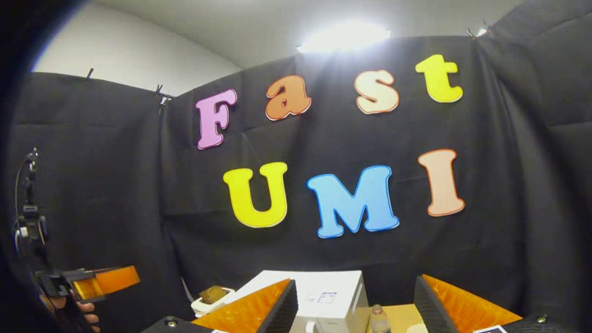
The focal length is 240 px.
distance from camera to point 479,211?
about 70.4cm
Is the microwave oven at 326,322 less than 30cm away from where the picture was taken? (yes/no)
no
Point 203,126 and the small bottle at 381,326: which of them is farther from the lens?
point 203,126
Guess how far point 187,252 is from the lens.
about 110.4cm
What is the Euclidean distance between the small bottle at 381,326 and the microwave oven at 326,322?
about 16.6cm
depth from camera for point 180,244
about 112.6cm
